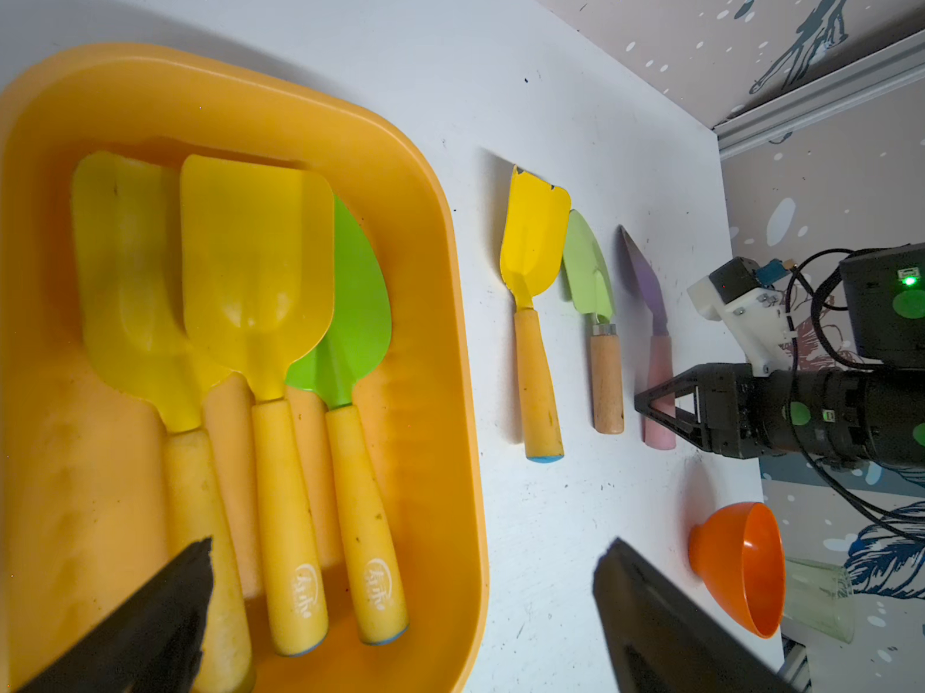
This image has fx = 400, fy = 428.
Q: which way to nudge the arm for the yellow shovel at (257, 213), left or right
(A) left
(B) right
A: (A) left
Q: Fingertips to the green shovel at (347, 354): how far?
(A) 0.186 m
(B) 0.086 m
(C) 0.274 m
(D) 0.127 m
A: (D) 0.127 m
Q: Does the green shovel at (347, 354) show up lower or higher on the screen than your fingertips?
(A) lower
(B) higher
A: (B) higher
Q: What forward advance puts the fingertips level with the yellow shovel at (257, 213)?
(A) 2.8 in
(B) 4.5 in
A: (B) 4.5 in
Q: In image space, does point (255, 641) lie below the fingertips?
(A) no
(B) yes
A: (B) yes
